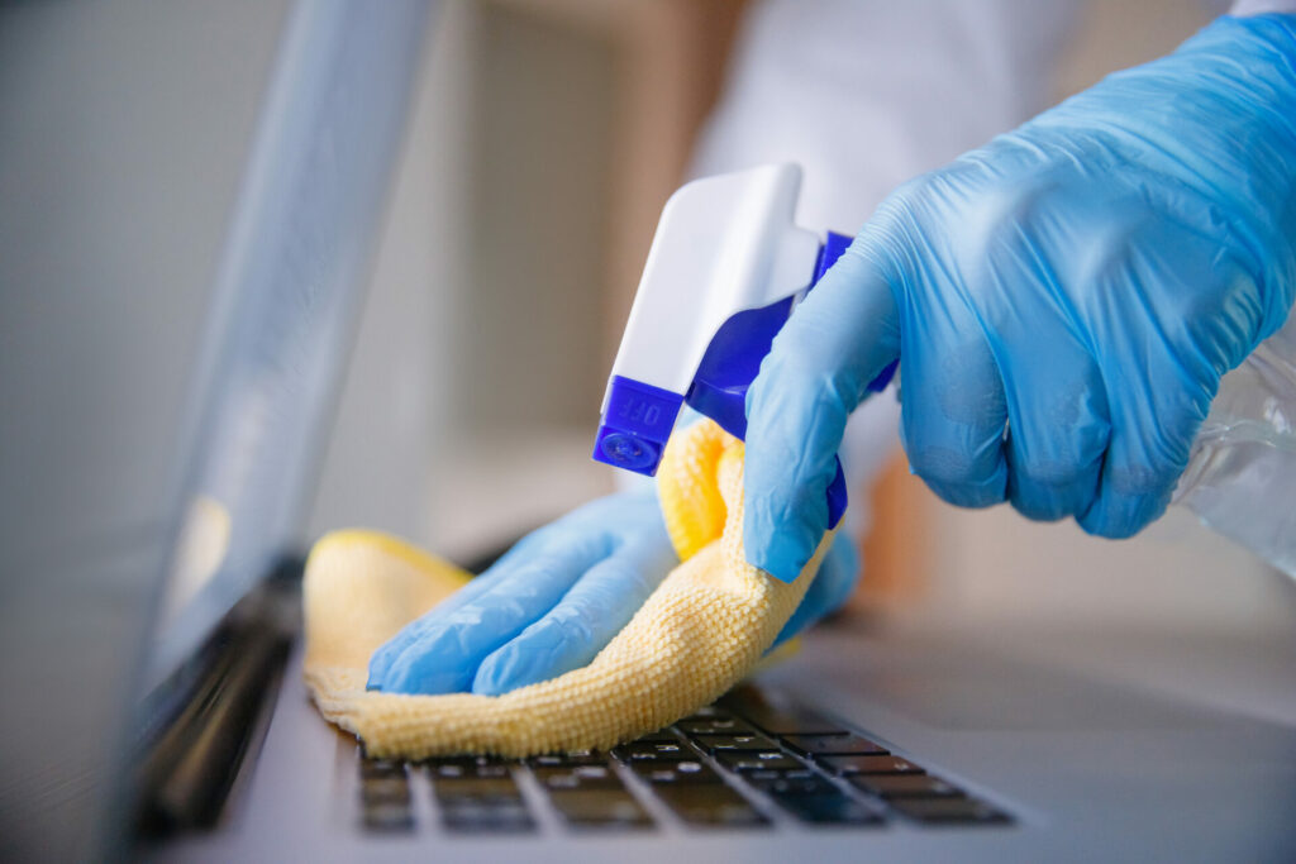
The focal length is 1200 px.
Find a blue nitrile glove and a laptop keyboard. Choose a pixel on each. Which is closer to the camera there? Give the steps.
Blue nitrile glove: pixel (560, 601), depth ≈ 24.3 cm
Laptop keyboard: pixel (681, 779), depth ≈ 19.4 cm
Depths: 19.4 < 24.3
Closer: laptop keyboard
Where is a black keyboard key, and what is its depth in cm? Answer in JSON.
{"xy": [951, 811], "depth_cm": 18.5}
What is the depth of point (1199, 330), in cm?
24.3
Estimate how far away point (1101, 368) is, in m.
0.250
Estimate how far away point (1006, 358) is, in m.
0.248
